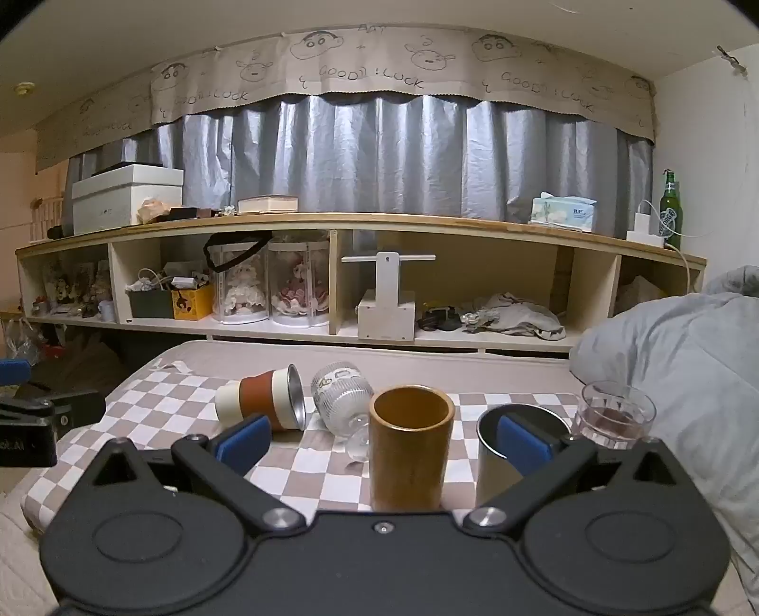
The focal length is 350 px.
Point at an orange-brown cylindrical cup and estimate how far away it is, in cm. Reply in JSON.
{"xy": [409, 418], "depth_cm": 31.1}
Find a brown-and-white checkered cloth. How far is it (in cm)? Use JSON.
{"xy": [307, 469], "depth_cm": 35.9}
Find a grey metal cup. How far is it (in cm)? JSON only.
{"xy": [496, 475], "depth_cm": 25.9}
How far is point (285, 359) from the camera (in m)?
0.721
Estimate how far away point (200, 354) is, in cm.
72.3
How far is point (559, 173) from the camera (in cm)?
97.2
